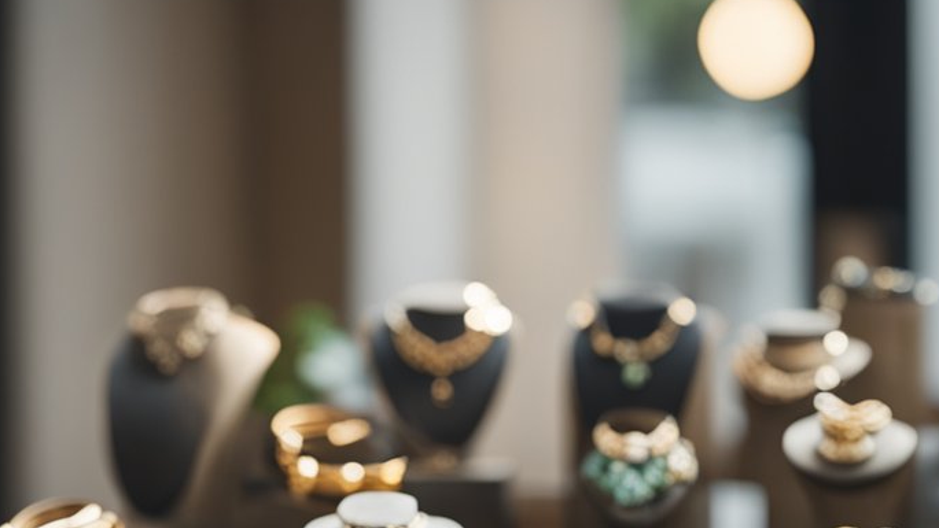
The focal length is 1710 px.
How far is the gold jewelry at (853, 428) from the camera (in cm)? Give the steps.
Opposite edges: (817, 417), (892, 417)
Real size ≈ 11.3 cm
Size in the image = 892 − 817 = 75 px
Depth = focal length × real size ÷ size in the image = 1710 × 11.3 ÷ 75 = 257.6 cm
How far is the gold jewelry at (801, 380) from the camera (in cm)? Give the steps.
Opposite edges: (733, 367), (846, 352)
Real size ≈ 19.4 cm
Size in the image = √((846 − 733)² + (367 − 352)²) = 114 px
Depth = focal length × real size ÷ size in the image = 1710 × 19.4 ÷ 114 = 291.0 cm
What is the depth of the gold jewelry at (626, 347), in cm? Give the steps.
Opposite edges: (571, 315), (696, 315)
Real size ≈ 21.6 cm
Size in the image = 696 − 571 = 125 px
Depth = focal length × real size ÷ size in the image = 1710 × 21.6 ÷ 125 = 295.5 cm
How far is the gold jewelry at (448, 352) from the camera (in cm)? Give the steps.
Opposite edges: (404, 361), (495, 292)
Real size ≈ 20.1 cm
Size in the image = √((495 − 404)² + (361 − 292)²) = 114 px
Depth = focal length × real size ÷ size in the image = 1710 × 20.1 ÷ 114 = 301.5 cm
